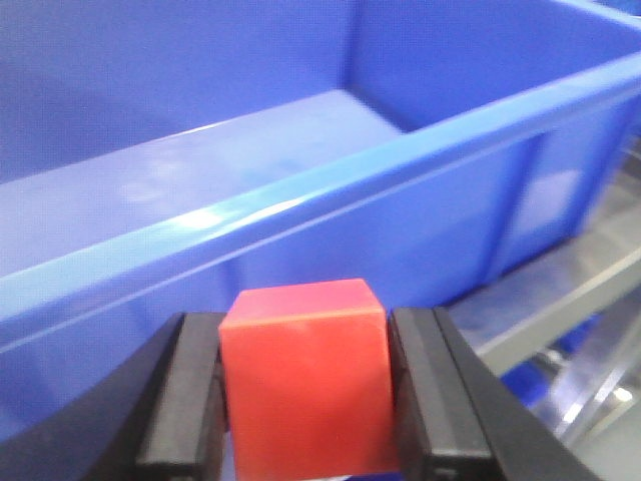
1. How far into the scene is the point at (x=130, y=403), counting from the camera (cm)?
around 7.7 cm
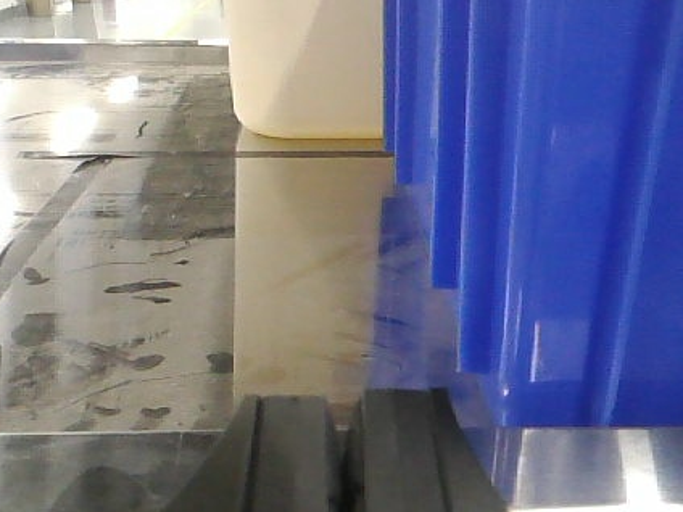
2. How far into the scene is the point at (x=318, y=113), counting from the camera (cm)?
around 57.5 cm
